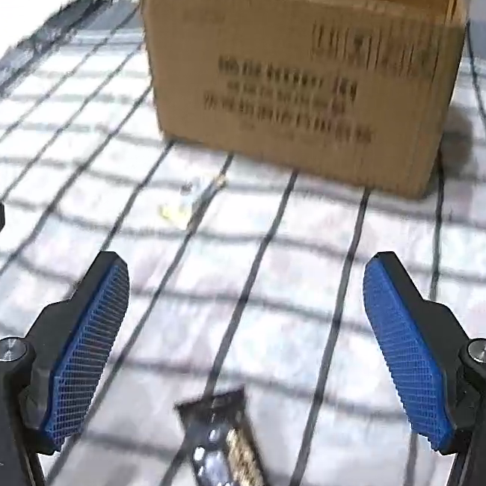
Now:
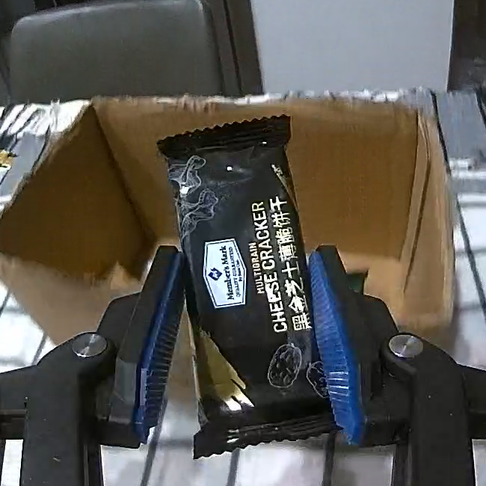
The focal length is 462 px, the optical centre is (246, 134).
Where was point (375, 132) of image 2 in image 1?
out of view
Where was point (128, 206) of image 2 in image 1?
hidden
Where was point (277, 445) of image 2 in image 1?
[319, 201]
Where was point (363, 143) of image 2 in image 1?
out of view
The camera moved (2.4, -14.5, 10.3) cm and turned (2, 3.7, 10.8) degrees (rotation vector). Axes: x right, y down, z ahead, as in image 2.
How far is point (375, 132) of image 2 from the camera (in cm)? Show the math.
Match in image 1: out of view, so can't triangulate
Depth ~ 27.6 cm
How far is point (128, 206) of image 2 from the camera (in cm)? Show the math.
Match in image 1: hidden, so can't triangulate
Depth ~ 37.4 cm
